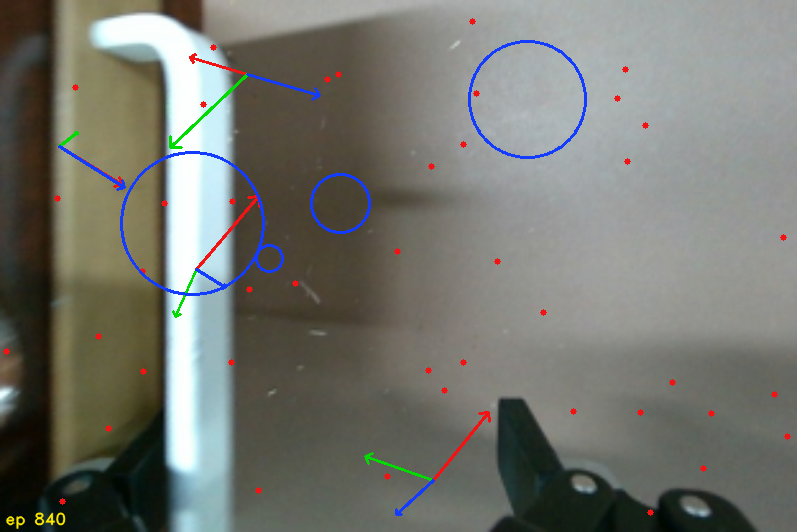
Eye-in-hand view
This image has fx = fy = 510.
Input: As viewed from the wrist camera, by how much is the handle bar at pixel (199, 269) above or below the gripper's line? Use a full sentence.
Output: To bring the jaws onto the handle bar at pixel (199, 269) vertically in the wrist view, the gripper should travel 5.6 cm up.
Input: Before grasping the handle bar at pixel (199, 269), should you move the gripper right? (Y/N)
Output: N.
